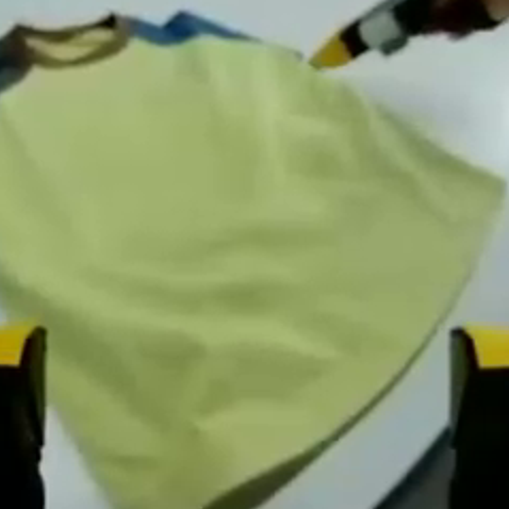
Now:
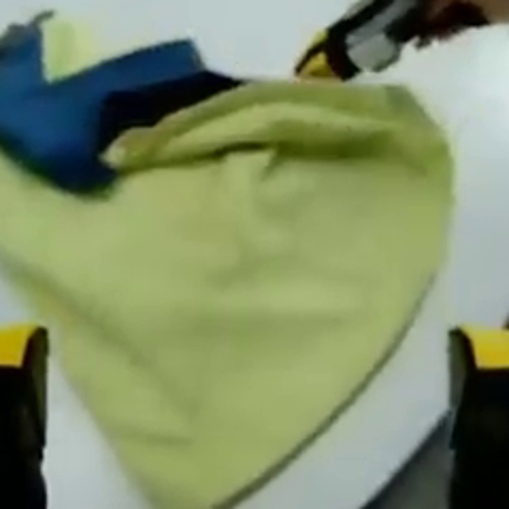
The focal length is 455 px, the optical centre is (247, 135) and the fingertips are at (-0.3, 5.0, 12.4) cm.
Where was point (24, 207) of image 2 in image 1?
[18, 219]
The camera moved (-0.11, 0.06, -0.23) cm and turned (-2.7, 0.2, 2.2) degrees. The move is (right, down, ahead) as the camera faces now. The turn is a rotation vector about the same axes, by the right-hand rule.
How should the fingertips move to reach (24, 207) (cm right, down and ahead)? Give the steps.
In image 1: (18, 219)
Lens distortion: too large to triangulate
Depth ≈ 24.5 cm
Right of the camera ≈ -13.2 cm
Down from the camera ≈ 4.3 cm
Offset = (right, down, depth) - fingertips = (-13.2, 4.3, 24.5) - (-0.3, 5.0, 12.4) = (-12.9, -0.7, 12.1) cm
Between the fingers? no
